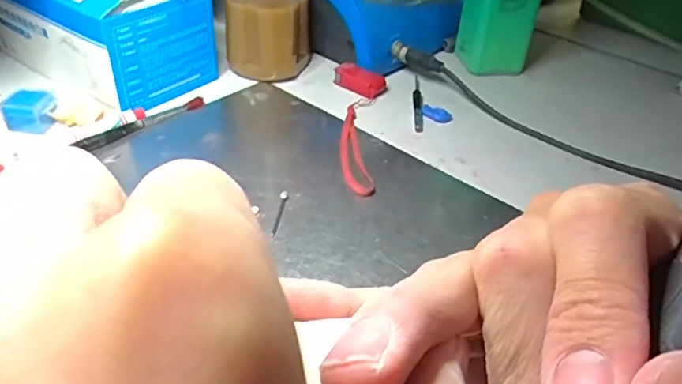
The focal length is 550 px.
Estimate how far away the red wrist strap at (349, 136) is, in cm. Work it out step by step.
Opposite edges: (363, 68), (355, 192)
Physical size ≈ 9.7 cm
Apparent size = √((363 − 355)² + (192 − 68)²) = 124 px
Depth = focal length × physical size / apparent size = 550 × 9.7 / 124 = 43.0 cm
